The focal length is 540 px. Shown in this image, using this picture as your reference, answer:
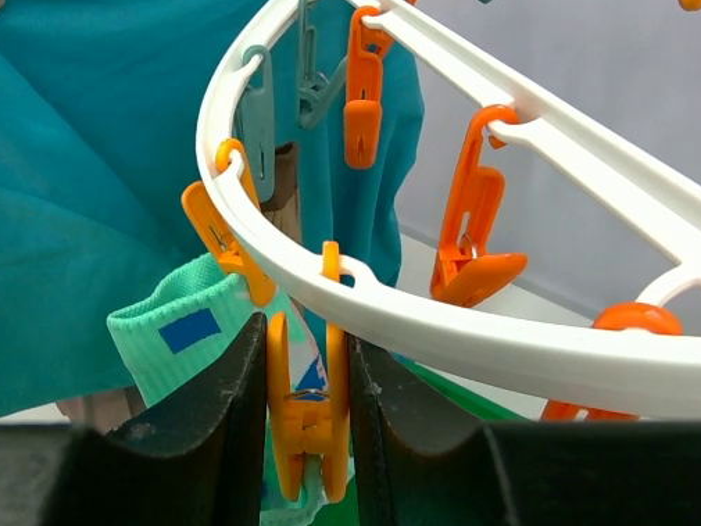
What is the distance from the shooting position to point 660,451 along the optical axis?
0.034 metres

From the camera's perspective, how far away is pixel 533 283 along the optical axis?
2.368 ft

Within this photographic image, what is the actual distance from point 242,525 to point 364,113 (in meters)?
0.184

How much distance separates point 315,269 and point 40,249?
197 millimetres

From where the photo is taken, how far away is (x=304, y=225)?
1.390 feet

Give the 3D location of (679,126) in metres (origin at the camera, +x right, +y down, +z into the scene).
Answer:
(0.313, -0.130, 0.532)

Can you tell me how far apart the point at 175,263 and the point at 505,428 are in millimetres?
300

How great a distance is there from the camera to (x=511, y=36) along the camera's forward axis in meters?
0.578

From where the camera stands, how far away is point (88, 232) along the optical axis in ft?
0.880

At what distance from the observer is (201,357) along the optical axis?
0.725ft

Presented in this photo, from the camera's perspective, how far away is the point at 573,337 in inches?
3.44

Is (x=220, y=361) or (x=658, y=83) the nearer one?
(x=220, y=361)

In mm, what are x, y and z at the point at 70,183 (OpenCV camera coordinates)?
(-136, -38, 252)

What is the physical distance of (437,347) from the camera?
0.101 metres

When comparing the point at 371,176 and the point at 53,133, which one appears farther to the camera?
the point at 371,176

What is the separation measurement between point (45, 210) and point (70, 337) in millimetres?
76

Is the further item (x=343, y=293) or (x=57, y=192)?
(x=57, y=192)
